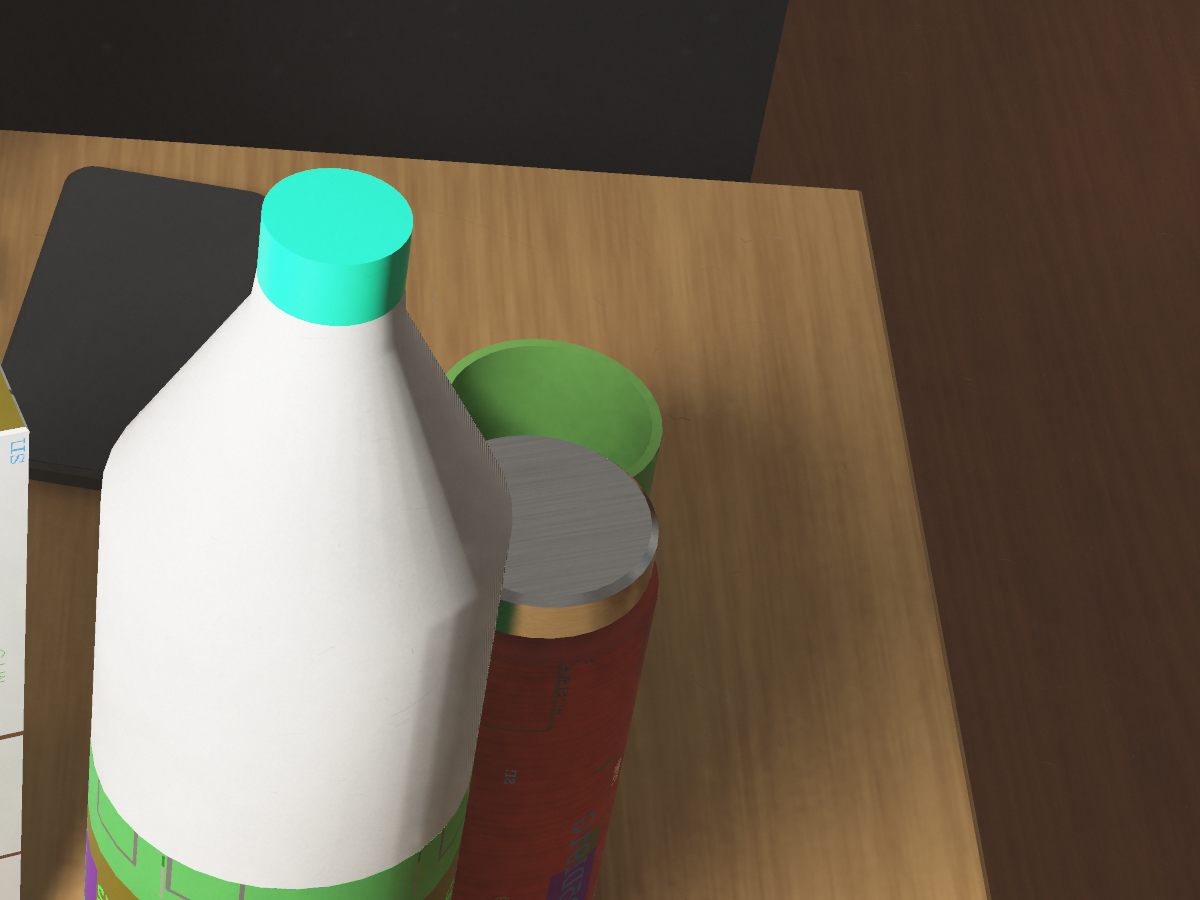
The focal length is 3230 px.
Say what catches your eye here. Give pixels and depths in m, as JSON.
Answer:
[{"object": "bottle", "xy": [296, 588], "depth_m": 0.656}]

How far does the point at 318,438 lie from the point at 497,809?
0.215m

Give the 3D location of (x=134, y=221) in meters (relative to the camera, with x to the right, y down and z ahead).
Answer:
(-0.158, -0.078, 1.098)

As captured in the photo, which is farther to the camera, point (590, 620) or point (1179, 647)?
point (1179, 647)

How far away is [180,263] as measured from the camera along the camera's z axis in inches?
42.73

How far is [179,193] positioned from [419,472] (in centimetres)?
47.3

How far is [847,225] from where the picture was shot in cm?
116.2

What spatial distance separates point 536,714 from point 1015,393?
1368mm

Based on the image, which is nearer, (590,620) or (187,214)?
(590,620)

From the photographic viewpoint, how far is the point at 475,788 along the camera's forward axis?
2.736 feet

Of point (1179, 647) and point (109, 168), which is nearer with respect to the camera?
point (109, 168)

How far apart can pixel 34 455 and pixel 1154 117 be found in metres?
1.526

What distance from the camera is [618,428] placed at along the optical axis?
3.114 feet

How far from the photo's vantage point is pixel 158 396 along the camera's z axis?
684 millimetres

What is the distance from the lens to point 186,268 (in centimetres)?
108.4

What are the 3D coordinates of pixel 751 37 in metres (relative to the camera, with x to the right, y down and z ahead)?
(0.066, -0.181, 1.415)

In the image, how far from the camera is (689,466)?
105.9cm

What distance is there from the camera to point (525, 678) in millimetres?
804
